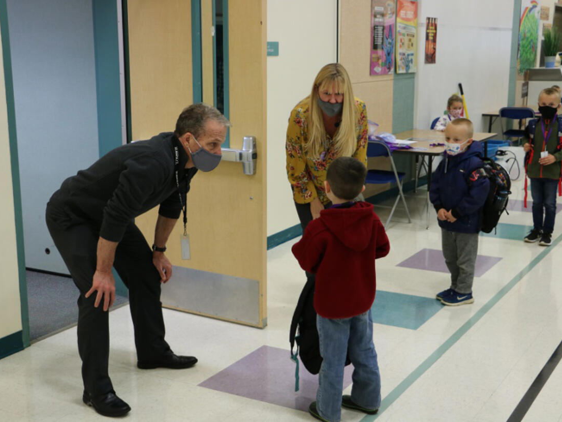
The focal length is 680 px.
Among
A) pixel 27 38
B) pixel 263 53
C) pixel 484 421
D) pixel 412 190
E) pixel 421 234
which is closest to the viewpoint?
pixel 484 421

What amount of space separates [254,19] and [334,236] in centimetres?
153

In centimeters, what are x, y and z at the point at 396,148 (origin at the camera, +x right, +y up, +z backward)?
(113, 61, -665)

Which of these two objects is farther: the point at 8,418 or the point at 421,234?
the point at 421,234

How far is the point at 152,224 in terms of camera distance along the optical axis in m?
4.40

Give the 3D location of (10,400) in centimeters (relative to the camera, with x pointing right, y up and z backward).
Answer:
(-129, -90, -321)

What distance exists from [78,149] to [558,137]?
3.91m

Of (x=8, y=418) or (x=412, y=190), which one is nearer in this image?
(x=8, y=418)

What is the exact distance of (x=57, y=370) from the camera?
139 inches

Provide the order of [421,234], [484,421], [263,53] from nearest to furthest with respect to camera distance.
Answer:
1. [484,421]
2. [263,53]
3. [421,234]

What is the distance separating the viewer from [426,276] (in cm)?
516

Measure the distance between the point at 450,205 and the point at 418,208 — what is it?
316cm

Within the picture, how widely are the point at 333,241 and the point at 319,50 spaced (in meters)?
3.83

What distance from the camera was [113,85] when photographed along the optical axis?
4444mm

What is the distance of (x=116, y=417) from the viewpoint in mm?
3059

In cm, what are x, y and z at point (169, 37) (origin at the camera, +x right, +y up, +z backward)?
(-68, 105, -410)

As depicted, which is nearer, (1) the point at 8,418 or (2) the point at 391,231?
(1) the point at 8,418

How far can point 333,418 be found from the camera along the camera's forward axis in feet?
9.72

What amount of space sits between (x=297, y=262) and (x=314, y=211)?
1.85m

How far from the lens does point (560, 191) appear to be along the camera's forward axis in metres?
7.39

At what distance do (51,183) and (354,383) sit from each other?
2.93 metres

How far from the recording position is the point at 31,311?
440cm

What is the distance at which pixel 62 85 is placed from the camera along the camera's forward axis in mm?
4755
